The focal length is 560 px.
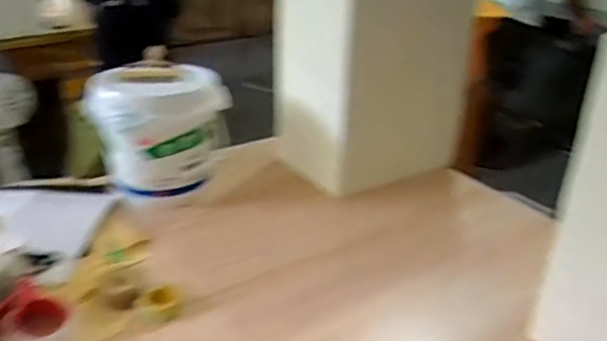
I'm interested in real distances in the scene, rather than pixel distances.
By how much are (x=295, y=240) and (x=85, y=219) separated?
0.415 meters

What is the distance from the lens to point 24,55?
2189mm

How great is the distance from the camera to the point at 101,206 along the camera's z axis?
1.146m

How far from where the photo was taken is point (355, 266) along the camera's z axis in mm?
1022

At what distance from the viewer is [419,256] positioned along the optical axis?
0.979 meters

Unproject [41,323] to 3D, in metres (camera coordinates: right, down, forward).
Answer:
(-0.387, 0.226, 0.828)

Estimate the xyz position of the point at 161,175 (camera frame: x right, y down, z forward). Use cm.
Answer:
(-29.2, 1.1, 115.2)

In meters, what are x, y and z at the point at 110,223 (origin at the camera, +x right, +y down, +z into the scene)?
(-0.382, 0.105, 1.114)

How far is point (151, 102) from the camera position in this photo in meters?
1.105

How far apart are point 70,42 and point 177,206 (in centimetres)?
140.8

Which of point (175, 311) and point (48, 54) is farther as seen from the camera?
point (48, 54)

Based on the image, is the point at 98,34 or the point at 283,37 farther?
the point at 98,34

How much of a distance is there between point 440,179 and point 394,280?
1.511 feet

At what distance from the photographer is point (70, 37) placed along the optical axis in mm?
2256

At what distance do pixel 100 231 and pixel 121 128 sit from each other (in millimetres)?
205

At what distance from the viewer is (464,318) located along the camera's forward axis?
0.923 meters

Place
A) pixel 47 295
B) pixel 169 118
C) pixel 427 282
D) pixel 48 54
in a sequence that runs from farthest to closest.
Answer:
pixel 48 54 > pixel 169 118 > pixel 427 282 > pixel 47 295

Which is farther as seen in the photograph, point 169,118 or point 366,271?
point 169,118

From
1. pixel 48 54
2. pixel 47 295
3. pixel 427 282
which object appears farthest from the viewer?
pixel 48 54

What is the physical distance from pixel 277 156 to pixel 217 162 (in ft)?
0.487

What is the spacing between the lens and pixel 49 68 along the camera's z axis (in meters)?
2.256

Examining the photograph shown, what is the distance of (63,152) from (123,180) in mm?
1428

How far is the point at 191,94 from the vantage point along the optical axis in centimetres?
117.0
